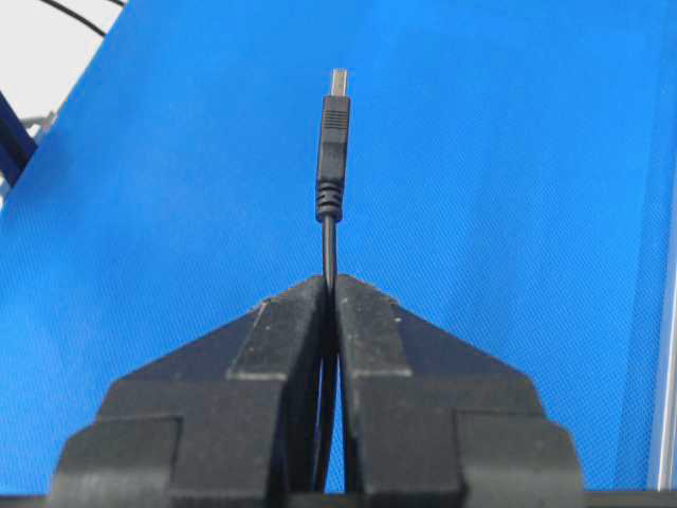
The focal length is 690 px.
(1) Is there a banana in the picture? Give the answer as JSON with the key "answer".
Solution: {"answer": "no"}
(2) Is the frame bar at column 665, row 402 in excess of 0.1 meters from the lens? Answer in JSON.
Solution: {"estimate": true}
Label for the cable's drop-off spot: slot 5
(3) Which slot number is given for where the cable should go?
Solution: Slot 5
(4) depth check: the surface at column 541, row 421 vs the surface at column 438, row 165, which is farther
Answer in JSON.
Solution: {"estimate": "surface at column 438, row 165"}
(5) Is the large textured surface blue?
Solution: Yes, it is blue.
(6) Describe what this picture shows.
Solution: A dark gripper holds a black cable with a metal-tipped plug above a blue textured surface, with a pale metallic bar along the right edge.
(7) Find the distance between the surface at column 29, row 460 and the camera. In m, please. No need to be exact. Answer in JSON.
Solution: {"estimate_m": 0.22}
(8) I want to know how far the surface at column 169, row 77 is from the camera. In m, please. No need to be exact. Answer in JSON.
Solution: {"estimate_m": 0.30}
